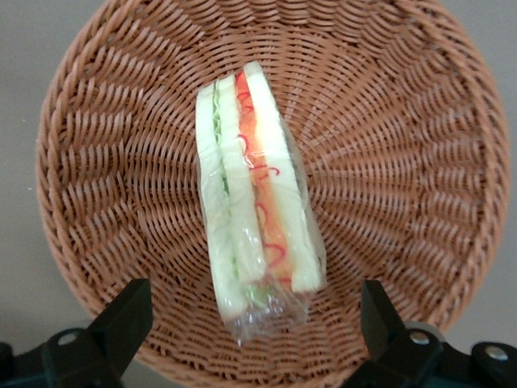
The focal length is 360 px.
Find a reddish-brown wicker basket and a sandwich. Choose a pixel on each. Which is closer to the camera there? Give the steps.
Reddish-brown wicker basket: at (421, 130), depth ≈ 25.1 cm
Sandwich: at (254, 199), depth ≈ 17.0 cm
Depths: 17.0 < 25.1
Closer to the camera: sandwich
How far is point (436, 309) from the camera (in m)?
0.228
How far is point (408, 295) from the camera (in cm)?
24.7
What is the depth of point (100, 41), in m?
0.209
